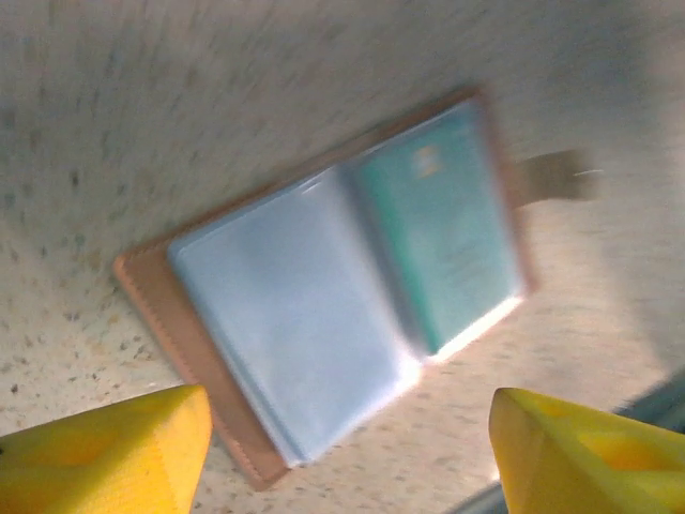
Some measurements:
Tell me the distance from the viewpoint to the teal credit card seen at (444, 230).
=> 17.2 centimetres
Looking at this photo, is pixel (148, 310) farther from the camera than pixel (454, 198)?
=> no
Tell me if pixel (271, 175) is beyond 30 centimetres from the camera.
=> no
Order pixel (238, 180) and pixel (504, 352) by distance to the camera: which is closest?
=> pixel (238, 180)
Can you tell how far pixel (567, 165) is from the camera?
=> 18.8 centimetres
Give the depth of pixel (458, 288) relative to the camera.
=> 17.8 centimetres
